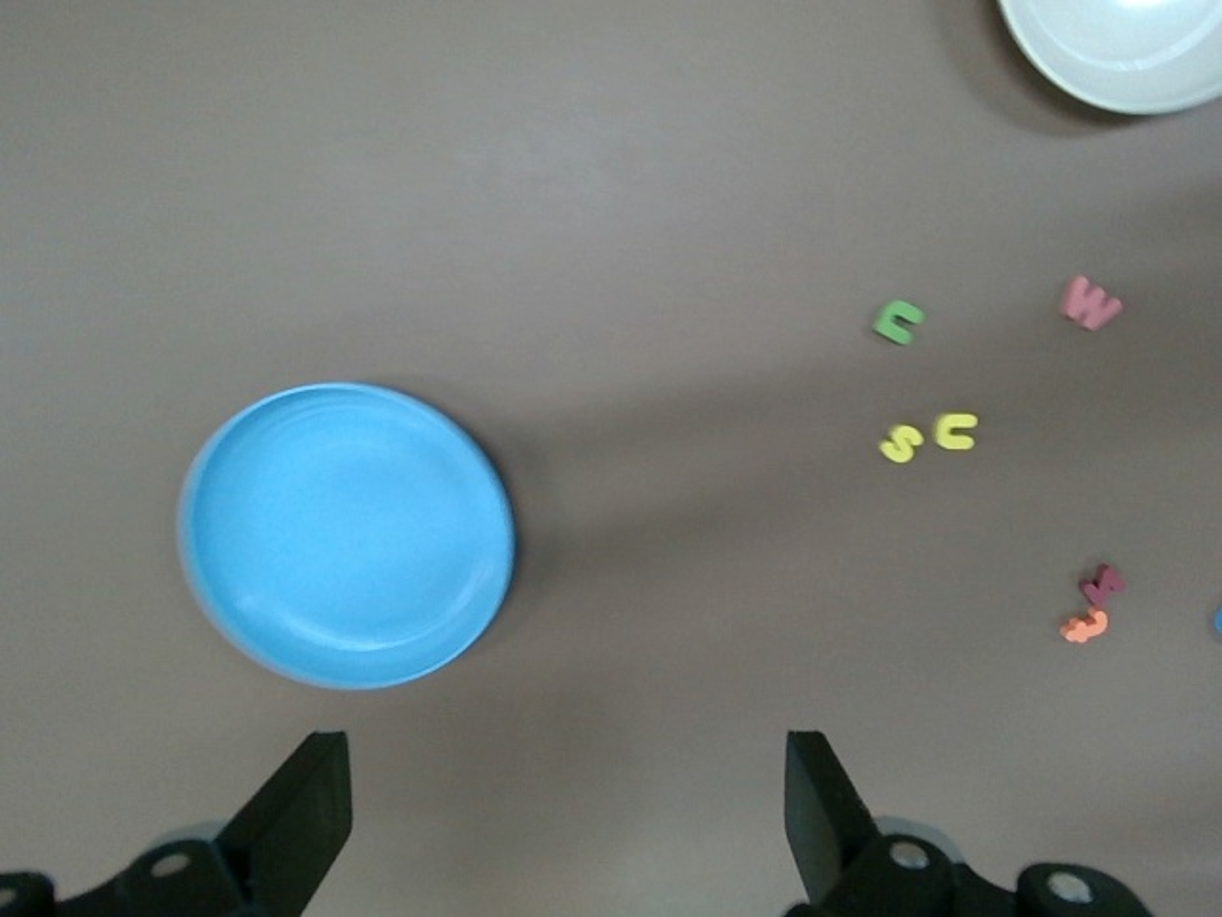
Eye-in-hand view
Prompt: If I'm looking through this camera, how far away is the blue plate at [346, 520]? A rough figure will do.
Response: ~47 centimeters

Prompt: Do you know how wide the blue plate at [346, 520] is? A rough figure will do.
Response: ~20 centimeters

